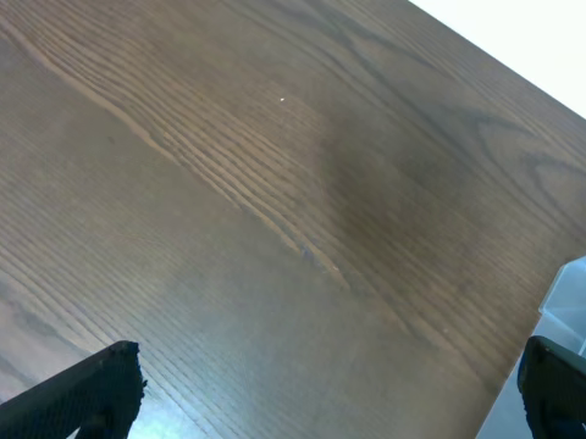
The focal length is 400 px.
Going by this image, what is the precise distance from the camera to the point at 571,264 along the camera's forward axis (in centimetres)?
40.3

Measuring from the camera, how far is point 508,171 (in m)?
0.438

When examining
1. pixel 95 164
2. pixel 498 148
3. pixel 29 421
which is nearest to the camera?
pixel 29 421

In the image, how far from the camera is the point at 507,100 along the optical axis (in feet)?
1.524

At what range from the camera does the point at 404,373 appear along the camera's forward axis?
37.4cm

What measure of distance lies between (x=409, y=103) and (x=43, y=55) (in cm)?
41.1

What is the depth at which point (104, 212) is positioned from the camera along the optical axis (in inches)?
15.94

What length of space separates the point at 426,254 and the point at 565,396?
0.351 metres

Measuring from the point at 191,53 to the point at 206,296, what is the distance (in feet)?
0.907

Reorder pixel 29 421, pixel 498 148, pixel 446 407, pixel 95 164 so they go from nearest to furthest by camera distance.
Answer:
pixel 29 421 < pixel 446 407 < pixel 95 164 < pixel 498 148

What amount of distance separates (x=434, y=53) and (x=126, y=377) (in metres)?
0.501

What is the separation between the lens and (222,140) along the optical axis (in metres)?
0.432

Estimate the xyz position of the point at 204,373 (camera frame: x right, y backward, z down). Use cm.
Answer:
(-8.0, -36.8, 14.1)

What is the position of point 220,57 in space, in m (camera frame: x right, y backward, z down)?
(-0.082, -0.460, -0.185)

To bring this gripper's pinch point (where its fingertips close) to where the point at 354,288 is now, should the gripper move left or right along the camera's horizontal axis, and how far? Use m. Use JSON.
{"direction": "right", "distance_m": 0.056}

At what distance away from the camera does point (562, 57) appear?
436mm

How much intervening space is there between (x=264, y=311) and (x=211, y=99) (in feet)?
0.779

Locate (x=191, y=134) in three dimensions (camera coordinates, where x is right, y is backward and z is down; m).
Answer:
(-0.108, -0.432, -0.090)

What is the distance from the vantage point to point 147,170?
419 millimetres

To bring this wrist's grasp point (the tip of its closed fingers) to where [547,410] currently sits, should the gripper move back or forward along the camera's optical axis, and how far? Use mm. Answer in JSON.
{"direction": "back", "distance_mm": 20}

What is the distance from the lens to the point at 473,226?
0.418 m

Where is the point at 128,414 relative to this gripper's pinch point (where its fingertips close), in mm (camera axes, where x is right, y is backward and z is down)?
(-46, -3, 13)

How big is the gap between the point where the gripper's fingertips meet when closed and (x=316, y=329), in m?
0.297

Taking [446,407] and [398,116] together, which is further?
[398,116]

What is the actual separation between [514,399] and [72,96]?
0.542 metres

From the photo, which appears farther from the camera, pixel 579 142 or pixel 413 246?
pixel 579 142

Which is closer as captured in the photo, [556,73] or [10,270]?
[10,270]
